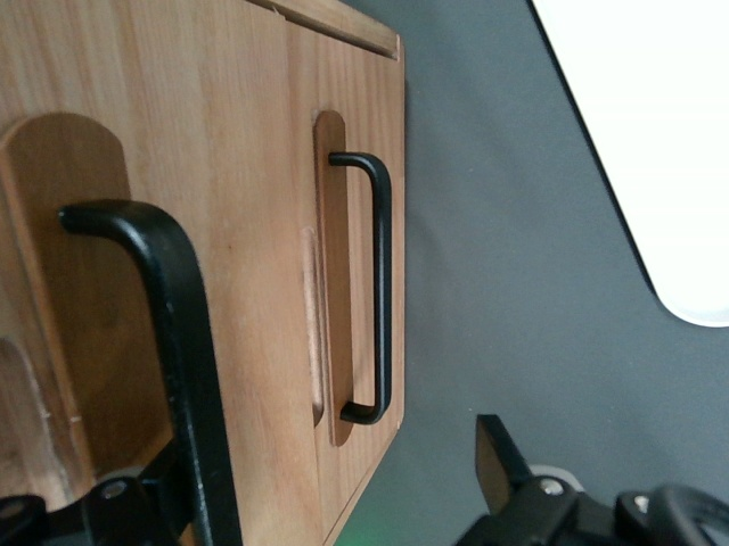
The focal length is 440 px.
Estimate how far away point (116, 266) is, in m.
0.131
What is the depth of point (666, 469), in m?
0.345
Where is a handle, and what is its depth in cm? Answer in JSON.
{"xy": [161, 249], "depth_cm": 10.8}
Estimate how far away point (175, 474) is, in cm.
11.4
